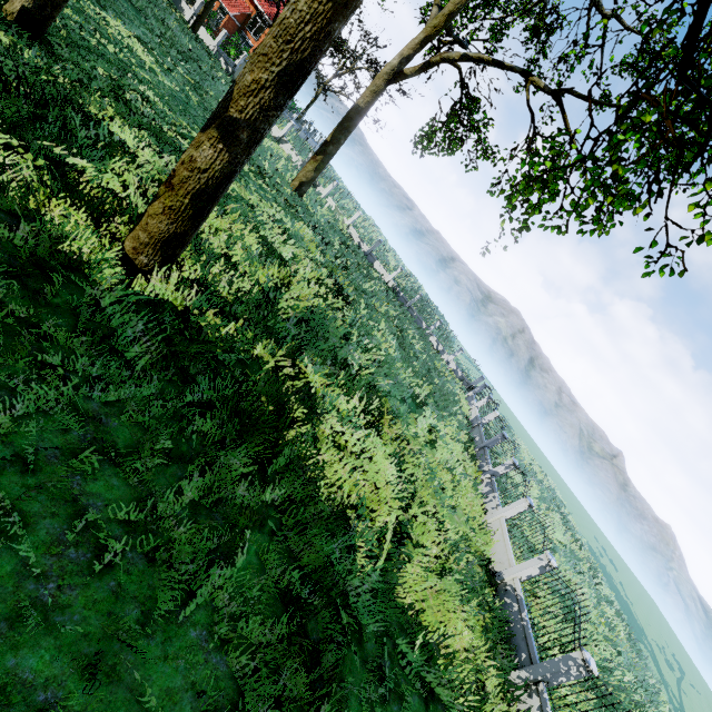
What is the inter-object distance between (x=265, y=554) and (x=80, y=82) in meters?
13.7

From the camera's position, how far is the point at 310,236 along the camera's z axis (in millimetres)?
20219

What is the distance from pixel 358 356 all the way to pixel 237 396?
7.20 m

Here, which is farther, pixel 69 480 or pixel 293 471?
pixel 293 471

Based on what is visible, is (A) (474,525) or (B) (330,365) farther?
(A) (474,525)

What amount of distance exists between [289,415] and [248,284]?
176 inches

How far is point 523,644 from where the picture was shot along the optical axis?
1012 cm

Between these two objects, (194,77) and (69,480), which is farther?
(194,77)

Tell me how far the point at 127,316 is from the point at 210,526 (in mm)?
3849

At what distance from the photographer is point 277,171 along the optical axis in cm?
2373

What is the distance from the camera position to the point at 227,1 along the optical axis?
135 ft

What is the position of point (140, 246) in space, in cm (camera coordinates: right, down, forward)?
(-429, -219, 710)

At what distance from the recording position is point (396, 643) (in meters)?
7.14

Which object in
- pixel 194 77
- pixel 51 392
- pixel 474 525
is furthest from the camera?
pixel 194 77

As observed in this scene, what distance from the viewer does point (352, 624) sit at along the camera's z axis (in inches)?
257

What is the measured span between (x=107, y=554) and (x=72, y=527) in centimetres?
50

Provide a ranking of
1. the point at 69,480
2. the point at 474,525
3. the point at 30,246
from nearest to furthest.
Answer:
1. the point at 69,480
2. the point at 30,246
3. the point at 474,525

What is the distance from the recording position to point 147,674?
3.89 meters

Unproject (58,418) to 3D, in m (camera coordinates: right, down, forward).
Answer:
(-3.92, 0.83, 4.68)

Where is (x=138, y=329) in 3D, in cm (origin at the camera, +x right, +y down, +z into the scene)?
(-381, -46, 624)

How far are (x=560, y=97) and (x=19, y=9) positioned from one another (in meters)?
22.8

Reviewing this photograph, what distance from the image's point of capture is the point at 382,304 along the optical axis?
24.2m

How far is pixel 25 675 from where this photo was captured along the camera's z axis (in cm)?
322
